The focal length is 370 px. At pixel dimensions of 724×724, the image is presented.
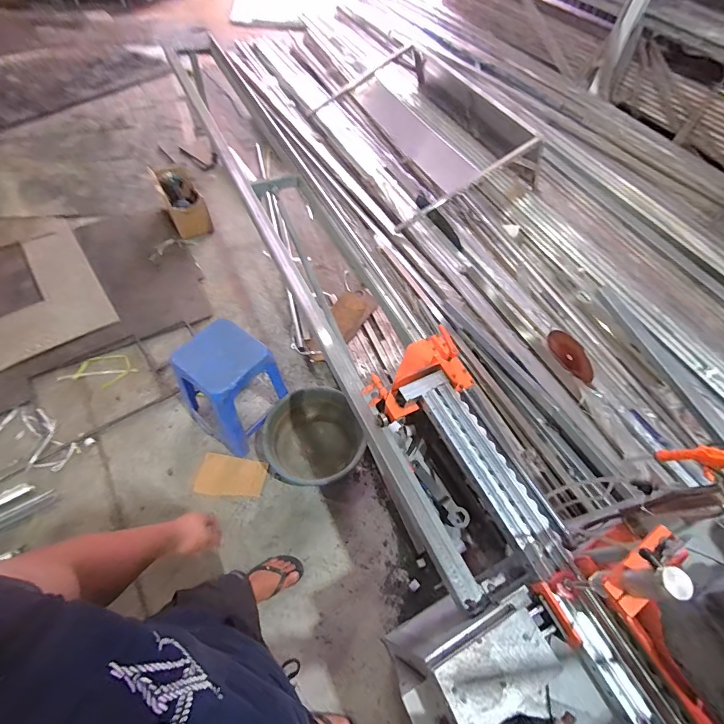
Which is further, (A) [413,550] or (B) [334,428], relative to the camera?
(B) [334,428]

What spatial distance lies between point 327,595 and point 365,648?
0.205 meters

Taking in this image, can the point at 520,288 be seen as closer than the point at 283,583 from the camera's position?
No

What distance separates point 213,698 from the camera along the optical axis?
25.9 cm

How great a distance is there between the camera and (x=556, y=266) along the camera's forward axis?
2.041 m

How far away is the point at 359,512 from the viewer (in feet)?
4.764

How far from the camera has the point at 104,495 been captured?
1.514m

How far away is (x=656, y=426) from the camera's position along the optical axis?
5.044ft

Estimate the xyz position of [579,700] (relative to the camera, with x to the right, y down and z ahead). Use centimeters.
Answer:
(37.9, 59.1, 65.2)

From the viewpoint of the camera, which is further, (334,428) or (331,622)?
(334,428)

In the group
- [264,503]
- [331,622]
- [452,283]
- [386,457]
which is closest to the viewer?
[386,457]

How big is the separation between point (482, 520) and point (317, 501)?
0.756 metres

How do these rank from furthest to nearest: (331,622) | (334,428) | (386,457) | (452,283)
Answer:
1. (452,283)
2. (334,428)
3. (331,622)
4. (386,457)

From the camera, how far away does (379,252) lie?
7.087ft

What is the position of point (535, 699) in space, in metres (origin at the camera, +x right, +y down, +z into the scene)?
(0.294, 0.574, 0.636)

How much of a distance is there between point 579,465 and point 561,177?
189.2 centimetres

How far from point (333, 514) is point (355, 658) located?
45.7 cm

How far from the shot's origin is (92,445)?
5.206 ft

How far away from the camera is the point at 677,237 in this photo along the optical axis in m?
2.166

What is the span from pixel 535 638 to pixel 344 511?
873mm

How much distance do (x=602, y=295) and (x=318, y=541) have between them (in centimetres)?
163.1

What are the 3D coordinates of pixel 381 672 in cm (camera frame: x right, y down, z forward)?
(6.6, 102.3, 123.0)

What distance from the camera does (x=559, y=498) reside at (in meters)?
1.303
